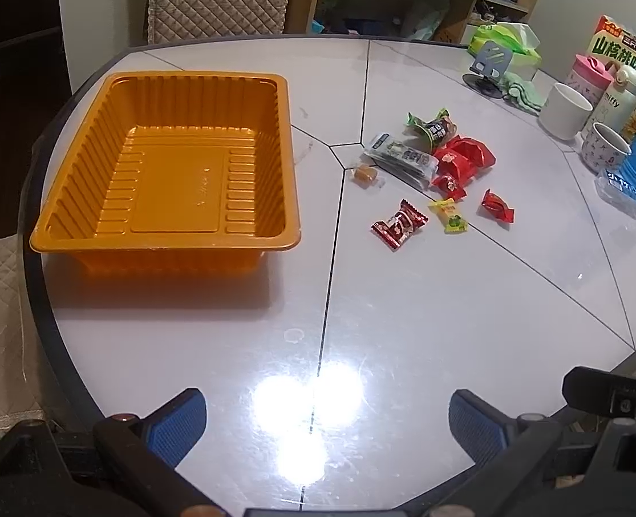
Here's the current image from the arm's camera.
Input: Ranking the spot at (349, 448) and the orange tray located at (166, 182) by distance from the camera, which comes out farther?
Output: orange tray located at (166, 182)
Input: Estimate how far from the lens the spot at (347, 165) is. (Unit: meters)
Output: 0.498
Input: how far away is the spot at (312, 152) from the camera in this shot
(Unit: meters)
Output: 0.505
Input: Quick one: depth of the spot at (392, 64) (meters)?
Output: 0.719
